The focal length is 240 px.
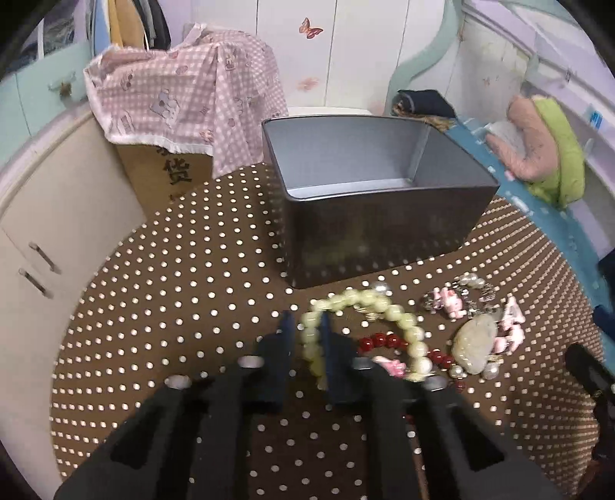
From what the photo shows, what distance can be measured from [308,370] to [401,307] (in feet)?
0.225

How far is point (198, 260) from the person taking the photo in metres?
0.153

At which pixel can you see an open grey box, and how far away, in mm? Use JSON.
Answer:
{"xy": [369, 192], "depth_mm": 94}

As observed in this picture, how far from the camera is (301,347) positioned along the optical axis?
0.123 meters

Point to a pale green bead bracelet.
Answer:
(384,312)

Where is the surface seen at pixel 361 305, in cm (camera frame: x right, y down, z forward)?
(3.2, 2.8, 13.7)

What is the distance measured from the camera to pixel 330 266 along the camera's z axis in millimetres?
132

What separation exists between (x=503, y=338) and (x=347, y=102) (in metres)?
1.471

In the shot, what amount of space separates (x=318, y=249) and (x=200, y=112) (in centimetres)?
60.3

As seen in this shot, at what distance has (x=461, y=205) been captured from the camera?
118 millimetres

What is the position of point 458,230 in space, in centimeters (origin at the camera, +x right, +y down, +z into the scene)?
(10.4, -1.9, 14.1)

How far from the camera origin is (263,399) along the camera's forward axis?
6.2 centimetres

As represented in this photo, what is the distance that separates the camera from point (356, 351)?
88 mm

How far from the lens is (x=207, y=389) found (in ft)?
0.210

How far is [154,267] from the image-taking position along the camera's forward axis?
14.7 cm

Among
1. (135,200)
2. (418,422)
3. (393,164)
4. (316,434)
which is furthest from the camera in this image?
(135,200)

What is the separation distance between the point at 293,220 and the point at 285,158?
9.3 cm

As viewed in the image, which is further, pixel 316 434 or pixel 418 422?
pixel 316 434

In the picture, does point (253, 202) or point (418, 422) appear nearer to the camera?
point (418, 422)
